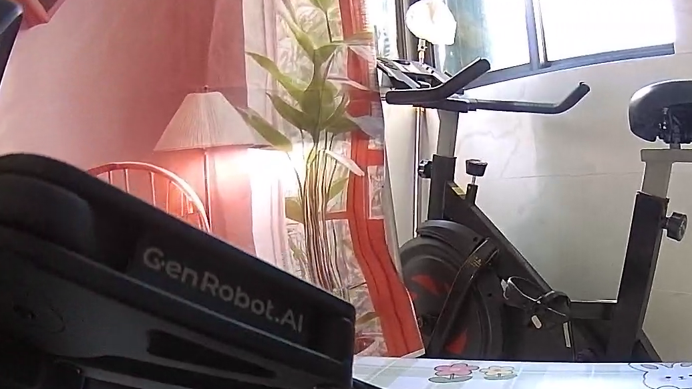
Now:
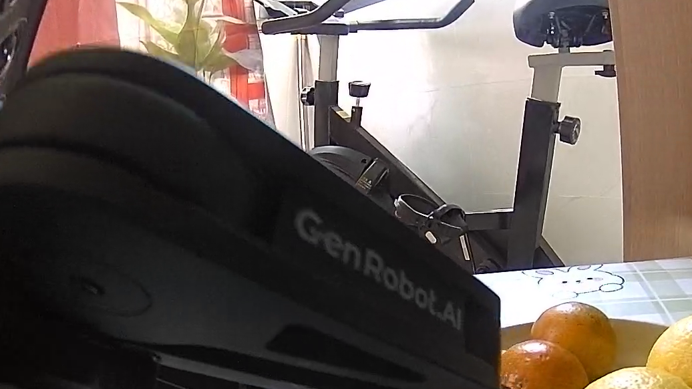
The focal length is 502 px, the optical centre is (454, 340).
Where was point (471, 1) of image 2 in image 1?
[586, 89]
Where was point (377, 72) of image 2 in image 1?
[494, 152]
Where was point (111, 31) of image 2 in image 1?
[239, 80]
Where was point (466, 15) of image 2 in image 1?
[581, 103]
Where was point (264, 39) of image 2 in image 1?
[386, 108]
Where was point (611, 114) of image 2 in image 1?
out of view
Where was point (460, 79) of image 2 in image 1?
[573, 167]
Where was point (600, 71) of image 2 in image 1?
out of view
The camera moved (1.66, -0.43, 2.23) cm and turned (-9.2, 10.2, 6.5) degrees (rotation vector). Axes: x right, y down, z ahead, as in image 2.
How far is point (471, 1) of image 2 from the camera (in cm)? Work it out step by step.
In image 1: (586, 89)
Lens distortion: too large to triangulate
Depth ≈ 100.7 cm
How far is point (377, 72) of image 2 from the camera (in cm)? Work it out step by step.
In image 1: (494, 152)
Lens distortion: too large to triangulate
Depth ≈ 134.3 cm
